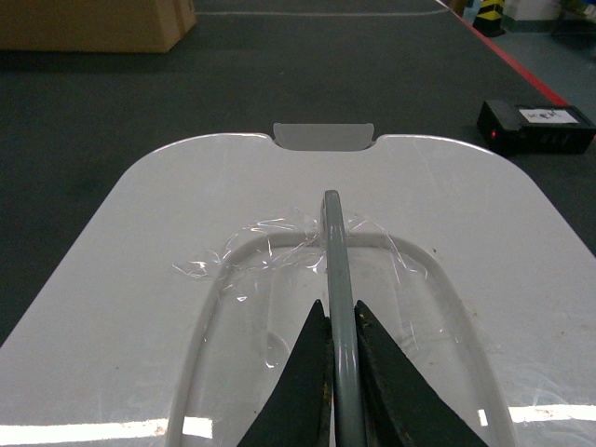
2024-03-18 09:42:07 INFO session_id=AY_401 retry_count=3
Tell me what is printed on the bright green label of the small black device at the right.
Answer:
The label is white, not green, and any print on it isn't readable.
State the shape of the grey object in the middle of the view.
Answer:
Long, thin and straight, with a rounded tip.
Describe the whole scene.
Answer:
A long, thin grey object stands upright in the middle of the view, with dark gripper fingers at the bottom edge. Behind it is a pale, rounded panel with clear plastic film on it, resting on a dark surface. Part of a cardboard box is at the top left, and a small black device with a white label is at the right.
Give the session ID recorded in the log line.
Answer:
AY_401
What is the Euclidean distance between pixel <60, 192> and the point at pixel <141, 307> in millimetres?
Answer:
The segment joining pixel <60, 192> and the point at pixel <141, 307> has a length of 428 millimetres.
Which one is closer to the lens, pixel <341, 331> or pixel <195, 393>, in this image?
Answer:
In the depth comparison of pixel <341, 331> and pixel <195, 393>, the closer one is pixel <341, 331>.
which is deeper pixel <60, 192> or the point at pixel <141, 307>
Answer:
Of pixel <60, 192> and the point at pixel <141, 307>, the one with the larger depth is pixel <60, 192>.
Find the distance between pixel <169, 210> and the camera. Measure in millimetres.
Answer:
Pixel <169, 210> appears at a camera distance of 178 millimetres.
